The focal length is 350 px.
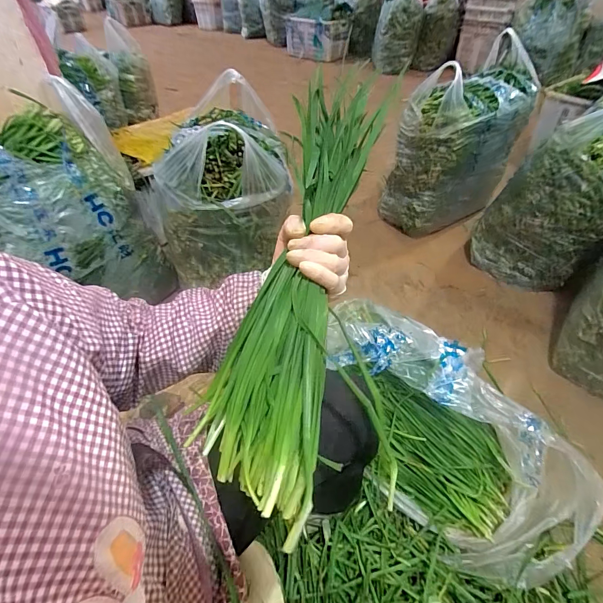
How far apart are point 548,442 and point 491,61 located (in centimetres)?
149.1

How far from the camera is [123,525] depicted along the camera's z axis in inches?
9.07

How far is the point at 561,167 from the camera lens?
3.509ft

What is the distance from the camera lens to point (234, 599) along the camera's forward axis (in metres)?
0.375

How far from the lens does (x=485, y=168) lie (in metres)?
1.477

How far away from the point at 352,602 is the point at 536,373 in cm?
87.9

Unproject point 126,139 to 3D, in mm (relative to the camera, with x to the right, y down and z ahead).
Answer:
(-698, -647, 1376)

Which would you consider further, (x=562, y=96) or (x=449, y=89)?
(x=562, y=96)

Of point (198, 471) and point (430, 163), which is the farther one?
point (430, 163)

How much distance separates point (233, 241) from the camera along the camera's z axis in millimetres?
922

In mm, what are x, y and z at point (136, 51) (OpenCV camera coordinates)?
(-961, -1457, 2008)

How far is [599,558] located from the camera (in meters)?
0.762

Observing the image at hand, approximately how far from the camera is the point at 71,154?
0.876 metres

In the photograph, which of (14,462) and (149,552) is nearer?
(14,462)

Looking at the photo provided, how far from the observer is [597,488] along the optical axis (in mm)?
634

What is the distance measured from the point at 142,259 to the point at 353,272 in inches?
31.77

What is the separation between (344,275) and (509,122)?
1.325 metres

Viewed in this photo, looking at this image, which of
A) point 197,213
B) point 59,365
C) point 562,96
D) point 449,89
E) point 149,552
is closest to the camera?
point 59,365

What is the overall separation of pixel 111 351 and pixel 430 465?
66.3 cm

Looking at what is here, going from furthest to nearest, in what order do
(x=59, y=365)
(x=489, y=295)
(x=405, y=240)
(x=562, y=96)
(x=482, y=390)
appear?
(x=562, y=96), (x=405, y=240), (x=489, y=295), (x=482, y=390), (x=59, y=365)

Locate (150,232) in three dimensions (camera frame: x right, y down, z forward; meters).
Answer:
(-0.473, -0.217, 1.086)

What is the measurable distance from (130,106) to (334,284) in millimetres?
2319

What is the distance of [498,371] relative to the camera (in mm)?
1108
